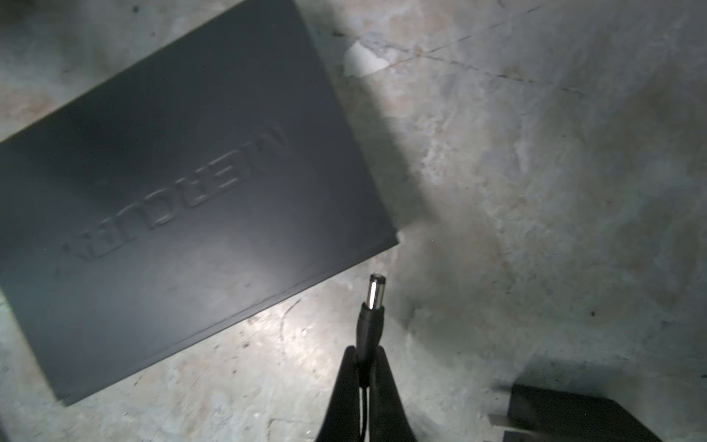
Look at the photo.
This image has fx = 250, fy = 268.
Input: Is the point at 93,238 less than 49 mm out from the lens? Answer yes or no.
Output: No
Input: Tell me: the point at 377,294 or the point at 352,338, which is nearer the camera?
Output: The point at 377,294
Input: Find the distance between the point at 352,89 and the camera. (in mm)
Output: 117 mm
Input: Find out if the point at 547,171 is farther than 80 mm from the camera
Answer yes or no.
Output: Yes
